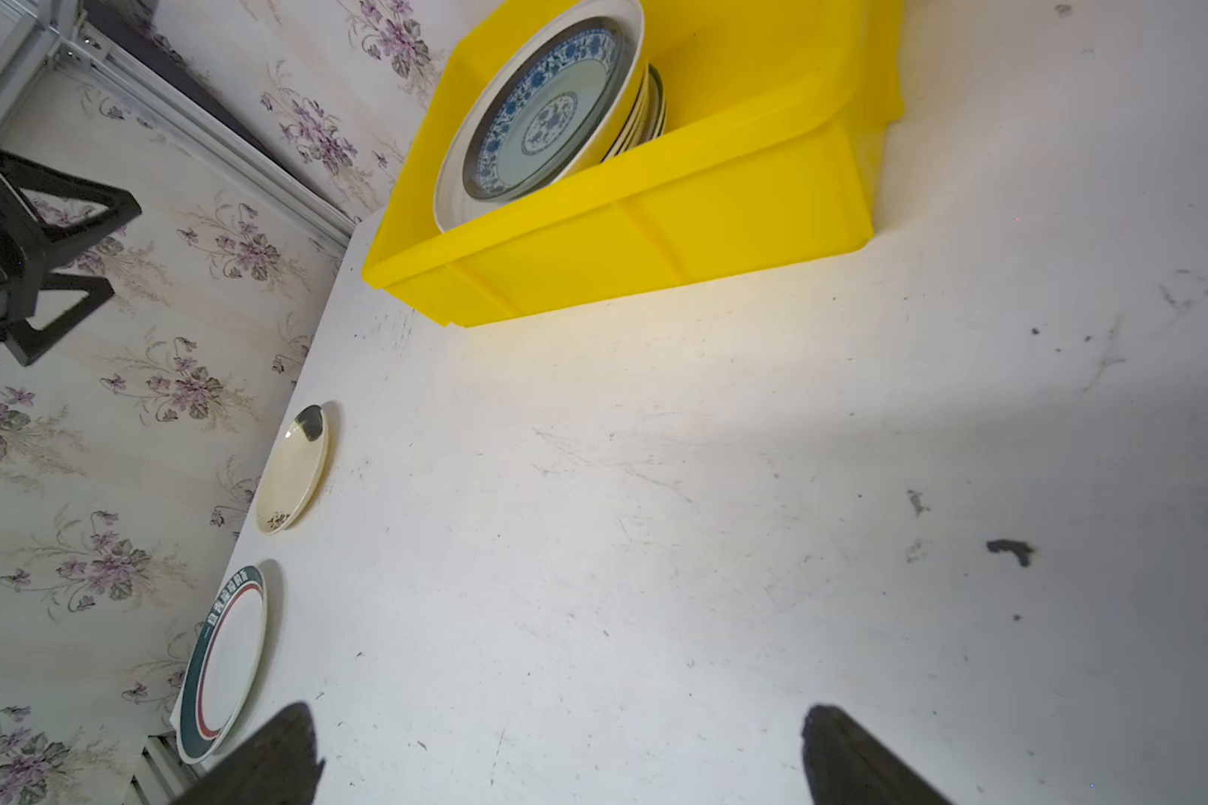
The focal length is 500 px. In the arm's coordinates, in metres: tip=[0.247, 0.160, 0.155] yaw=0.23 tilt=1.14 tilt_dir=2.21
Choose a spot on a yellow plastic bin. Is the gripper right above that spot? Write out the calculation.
Yellow plastic bin: at (747, 191)
Going straight down, the gripper lands at: (797, 740)
Gap right in the image ≈ 0.045 m, ignoring height (the point only appears left of the landing spot because of the viewpoint)
Gap up in the image ≈ 0.197 m
Image right, in the arm's axes = (cos(yaw), sin(yaw)) = (cos(0.23), sin(0.23)) = (0.974, 0.228)
Image up, in the arm's axes = (-sin(yaw), cos(yaw)) = (-0.228, 0.974)
Move = gap right × image right + gap up × image up = 0.045 × (0.974, 0.228) + 0.197 × (-0.228, 0.974) = (-0.001, 0.202) m
Target = tip + move = (0.247, 0.160) + (-0.001, 0.202) = (0.246, 0.362) m
Length of the move = √((-0.001)² + 0.202²) = 0.202 m
Lined up (within 0.02 m)? 0.202 ≥ 0.02, so no
